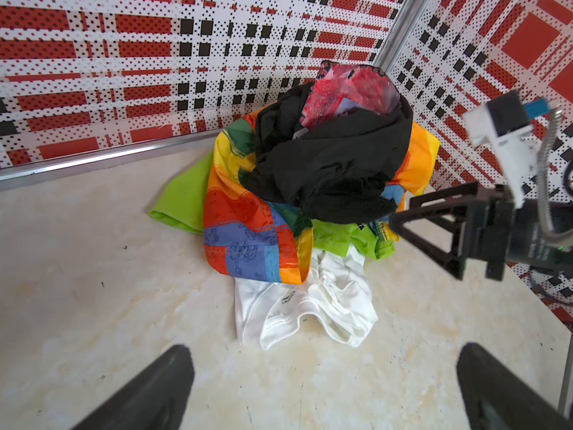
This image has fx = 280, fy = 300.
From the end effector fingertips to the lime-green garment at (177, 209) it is 14.5 inches.
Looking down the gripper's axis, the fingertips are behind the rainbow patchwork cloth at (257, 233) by 9.7 inches.
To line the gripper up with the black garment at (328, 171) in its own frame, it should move 0.5 inches to the right and 1.5 inches down.
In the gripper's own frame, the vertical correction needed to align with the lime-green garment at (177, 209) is 3.8 inches down.
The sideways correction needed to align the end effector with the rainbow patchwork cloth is 3.2 inches to the left.
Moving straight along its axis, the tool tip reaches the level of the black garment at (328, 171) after 10.8 inches.
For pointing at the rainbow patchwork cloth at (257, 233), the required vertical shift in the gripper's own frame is down.
